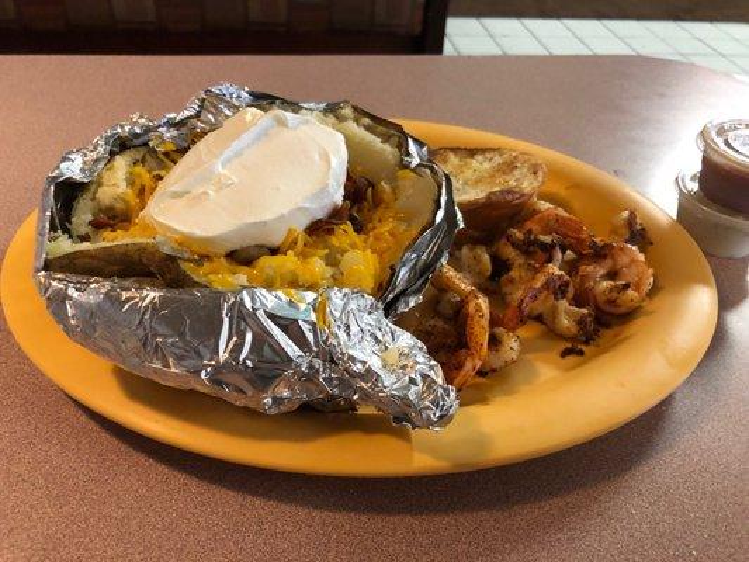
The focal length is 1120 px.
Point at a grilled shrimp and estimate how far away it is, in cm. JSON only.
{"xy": [474, 326], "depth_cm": 48.1}
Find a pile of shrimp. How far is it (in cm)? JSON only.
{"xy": [534, 288], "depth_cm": 51.5}
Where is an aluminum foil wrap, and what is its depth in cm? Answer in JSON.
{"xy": [257, 321], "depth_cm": 42.1}
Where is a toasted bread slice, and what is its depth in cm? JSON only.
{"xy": [491, 183], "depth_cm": 58.3}
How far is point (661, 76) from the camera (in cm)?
78.0
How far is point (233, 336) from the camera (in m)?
0.420
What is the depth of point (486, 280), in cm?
55.2
